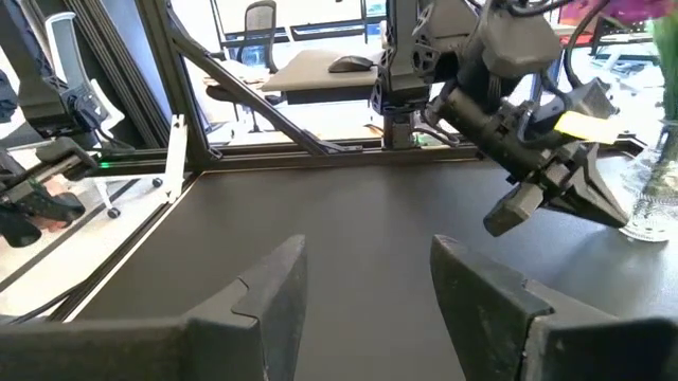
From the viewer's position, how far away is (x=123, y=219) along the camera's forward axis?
2.07 metres

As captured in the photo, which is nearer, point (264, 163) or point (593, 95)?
point (593, 95)

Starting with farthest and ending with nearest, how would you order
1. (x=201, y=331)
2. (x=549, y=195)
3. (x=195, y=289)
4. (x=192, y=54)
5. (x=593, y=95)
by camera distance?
(x=192, y=54), (x=195, y=289), (x=549, y=195), (x=593, y=95), (x=201, y=331)

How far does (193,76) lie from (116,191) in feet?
7.41

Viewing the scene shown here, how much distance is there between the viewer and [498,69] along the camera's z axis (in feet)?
0.90

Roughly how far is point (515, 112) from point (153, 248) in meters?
0.45

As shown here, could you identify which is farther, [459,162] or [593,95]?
[459,162]

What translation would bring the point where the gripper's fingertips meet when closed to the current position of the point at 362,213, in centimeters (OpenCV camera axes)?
(1.4, 1.1, 35.8)

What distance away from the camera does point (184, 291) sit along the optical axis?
36.4 cm

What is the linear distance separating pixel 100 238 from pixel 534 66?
7.489 ft

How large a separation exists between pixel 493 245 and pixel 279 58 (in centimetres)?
278.6

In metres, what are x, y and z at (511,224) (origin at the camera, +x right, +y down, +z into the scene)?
(0.144, 0.029, 0.298)

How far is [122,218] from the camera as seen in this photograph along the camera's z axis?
2.08 meters

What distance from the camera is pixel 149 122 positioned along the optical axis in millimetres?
2641

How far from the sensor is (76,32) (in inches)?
90.32

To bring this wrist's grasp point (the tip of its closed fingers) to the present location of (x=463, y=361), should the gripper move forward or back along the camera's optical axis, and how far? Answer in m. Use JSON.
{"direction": "back", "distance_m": 0.025}

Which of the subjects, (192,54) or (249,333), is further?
(192,54)

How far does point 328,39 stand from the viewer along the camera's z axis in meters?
2.91

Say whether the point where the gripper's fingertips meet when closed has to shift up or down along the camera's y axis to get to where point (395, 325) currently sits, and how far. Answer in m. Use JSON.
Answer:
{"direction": "down", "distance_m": 0.101}

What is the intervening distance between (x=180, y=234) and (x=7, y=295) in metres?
1.80

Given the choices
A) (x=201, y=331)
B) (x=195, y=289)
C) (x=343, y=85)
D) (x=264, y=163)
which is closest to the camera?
(x=201, y=331)

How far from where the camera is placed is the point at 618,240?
377 millimetres

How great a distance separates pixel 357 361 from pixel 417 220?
20.9 cm

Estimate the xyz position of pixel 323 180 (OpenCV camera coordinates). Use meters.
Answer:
(-0.035, -0.018, 0.560)

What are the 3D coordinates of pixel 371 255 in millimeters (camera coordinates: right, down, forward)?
(30, 72, 390)

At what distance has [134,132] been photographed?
2.62m

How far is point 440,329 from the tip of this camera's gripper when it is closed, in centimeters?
22.7
